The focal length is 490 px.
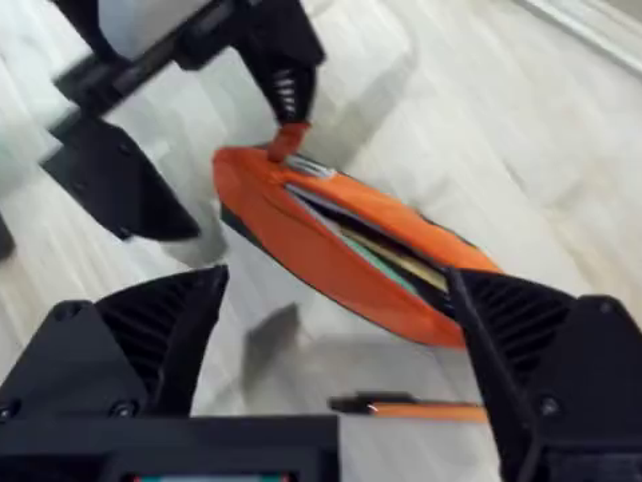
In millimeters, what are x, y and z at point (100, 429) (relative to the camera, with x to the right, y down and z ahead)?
(-46, 39, 104)

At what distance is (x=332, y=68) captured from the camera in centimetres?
41.7

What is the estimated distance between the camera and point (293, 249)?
0.343 metres

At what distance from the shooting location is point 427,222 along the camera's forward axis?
0.344m

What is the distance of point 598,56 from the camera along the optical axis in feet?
1.342

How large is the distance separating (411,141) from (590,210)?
0.512 ft

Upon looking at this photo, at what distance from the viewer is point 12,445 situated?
0.103 metres

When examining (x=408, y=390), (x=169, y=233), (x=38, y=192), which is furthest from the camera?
(x=38, y=192)

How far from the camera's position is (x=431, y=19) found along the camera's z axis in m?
0.420

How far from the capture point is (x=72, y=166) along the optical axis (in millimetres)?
260

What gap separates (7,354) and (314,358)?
0.245 metres

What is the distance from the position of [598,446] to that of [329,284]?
24.7 centimetres

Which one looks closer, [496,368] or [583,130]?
[496,368]

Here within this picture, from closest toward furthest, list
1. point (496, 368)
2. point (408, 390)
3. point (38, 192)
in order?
point (496, 368), point (408, 390), point (38, 192)

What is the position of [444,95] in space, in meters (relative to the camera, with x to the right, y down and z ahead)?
(0.105, -0.123, 0.410)

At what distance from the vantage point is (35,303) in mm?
401

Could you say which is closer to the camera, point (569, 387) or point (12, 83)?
point (569, 387)

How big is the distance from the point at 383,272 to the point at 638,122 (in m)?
0.273

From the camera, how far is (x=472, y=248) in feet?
1.139

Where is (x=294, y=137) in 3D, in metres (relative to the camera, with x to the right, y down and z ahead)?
(-0.017, -0.069, 0.324)

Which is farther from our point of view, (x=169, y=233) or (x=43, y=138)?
(x=43, y=138)

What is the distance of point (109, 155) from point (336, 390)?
0.238 meters

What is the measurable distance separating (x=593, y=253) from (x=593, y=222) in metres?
0.025
